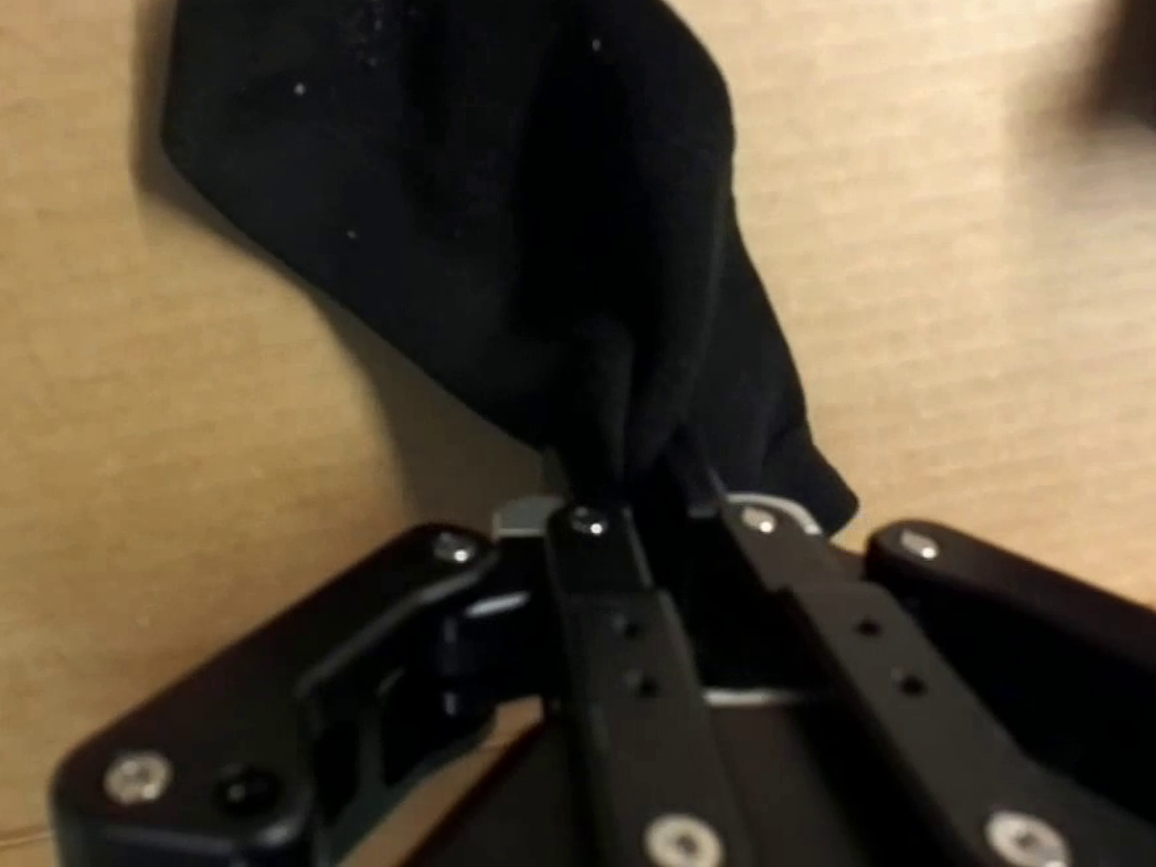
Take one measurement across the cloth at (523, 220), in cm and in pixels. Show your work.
True size ≈ 7.7 cm
Endpoints: (416, 361), (677, 19)
Size in the image = √((677 − 416)² + (361 − 19)²) = 430 px
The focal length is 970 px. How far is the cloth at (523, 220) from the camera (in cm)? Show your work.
Distance = focal length × true size / size in the image = 970 × 7.7 / 430 = 17.4 cm
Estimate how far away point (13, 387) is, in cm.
18.7
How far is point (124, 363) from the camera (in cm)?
18.8
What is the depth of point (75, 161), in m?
0.181
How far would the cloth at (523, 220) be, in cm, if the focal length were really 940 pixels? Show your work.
Distance = focal length × true size / size in the image = 940 × 7.7 / 430 = 16.8 cm
